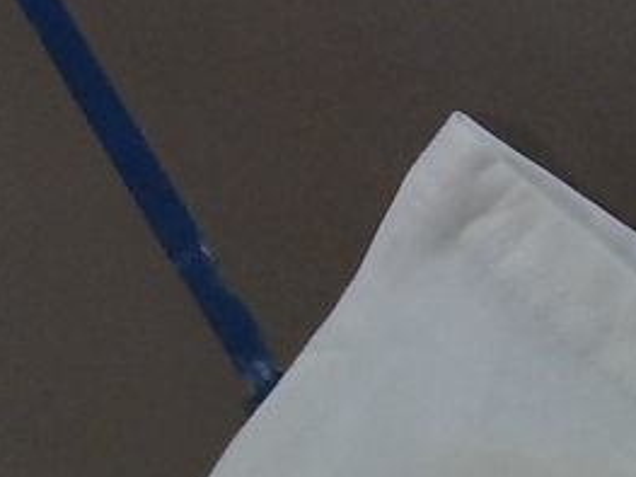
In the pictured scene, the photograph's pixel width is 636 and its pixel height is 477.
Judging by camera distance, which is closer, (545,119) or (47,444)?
(545,119)

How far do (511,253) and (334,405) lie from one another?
5.1 centimetres

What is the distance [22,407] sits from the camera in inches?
11.04

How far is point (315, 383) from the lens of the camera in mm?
245

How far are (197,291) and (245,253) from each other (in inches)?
0.59

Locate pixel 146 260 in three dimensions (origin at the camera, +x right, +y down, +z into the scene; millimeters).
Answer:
(-40, 5, 270)

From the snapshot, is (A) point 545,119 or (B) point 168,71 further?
(B) point 168,71

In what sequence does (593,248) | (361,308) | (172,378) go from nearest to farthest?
(593,248) → (361,308) → (172,378)

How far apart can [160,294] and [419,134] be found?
7.2cm

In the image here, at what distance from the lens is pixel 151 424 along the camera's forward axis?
0.27 m

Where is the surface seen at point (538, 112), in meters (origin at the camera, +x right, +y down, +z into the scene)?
(0.047, -0.027, 0.235)

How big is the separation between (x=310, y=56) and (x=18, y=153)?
80 mm

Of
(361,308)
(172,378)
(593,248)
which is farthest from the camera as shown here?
(172,378)

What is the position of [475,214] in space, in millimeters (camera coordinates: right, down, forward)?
(33, -5, 233)

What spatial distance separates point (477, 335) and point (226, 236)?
0.216ft

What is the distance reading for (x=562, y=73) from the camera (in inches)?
9.21

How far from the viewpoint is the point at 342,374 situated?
0.24 m

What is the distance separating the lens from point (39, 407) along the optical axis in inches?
10.96

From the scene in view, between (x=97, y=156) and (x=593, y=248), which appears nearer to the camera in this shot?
(x=593, y=248)

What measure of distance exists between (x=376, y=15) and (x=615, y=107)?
0.192ft

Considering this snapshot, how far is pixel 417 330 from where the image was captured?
0.24 meters

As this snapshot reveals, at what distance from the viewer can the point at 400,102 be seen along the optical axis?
248 millimetres

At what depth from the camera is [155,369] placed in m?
0.27
